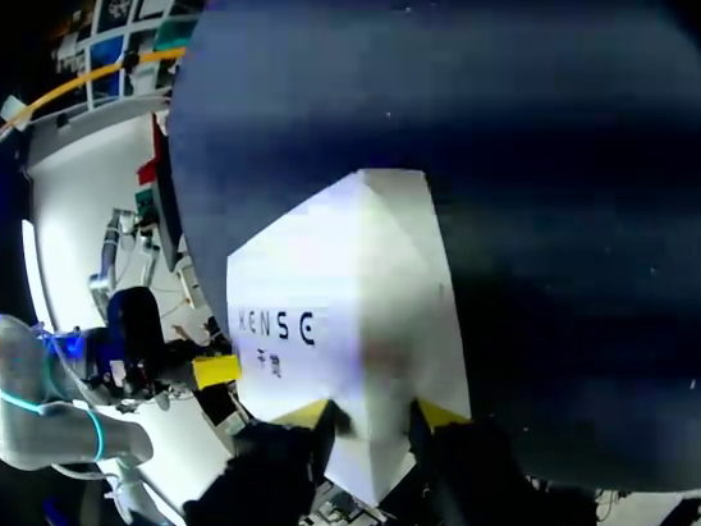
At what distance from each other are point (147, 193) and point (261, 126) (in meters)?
2.059

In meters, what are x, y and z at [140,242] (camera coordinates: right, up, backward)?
(-1.629, 0.221, -1.604)

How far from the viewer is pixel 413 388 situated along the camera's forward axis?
0.097m

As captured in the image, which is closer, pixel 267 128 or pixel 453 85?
pixel 453 85

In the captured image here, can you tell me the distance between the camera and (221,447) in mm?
2527

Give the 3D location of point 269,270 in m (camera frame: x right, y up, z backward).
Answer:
(-0.049, -0.004, -0.158)

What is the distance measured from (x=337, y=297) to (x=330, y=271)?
0.011 metres

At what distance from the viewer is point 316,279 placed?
0.111 metres

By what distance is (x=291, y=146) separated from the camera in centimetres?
18.6

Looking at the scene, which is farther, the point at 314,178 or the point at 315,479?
the point at 314,178

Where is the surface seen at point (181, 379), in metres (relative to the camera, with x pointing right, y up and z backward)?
(-0.161, -0.101, -0.196)

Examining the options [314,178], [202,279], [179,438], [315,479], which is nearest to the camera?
[315,479]

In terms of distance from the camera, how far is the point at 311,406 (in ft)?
0.310

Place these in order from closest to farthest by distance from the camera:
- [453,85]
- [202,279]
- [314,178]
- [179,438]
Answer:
[453,85], [314,178], [202,279], [179,438]

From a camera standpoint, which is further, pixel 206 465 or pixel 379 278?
pixel 206 465

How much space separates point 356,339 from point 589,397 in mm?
119

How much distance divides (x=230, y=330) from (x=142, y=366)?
11.2 centimetres

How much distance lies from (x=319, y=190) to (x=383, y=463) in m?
0.165

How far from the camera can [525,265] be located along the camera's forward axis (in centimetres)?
9.5

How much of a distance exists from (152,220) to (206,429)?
8.381 ft

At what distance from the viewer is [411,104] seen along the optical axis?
0.110 metres

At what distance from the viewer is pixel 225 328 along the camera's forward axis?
1.926 feet

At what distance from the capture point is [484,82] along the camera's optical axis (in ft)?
0.269
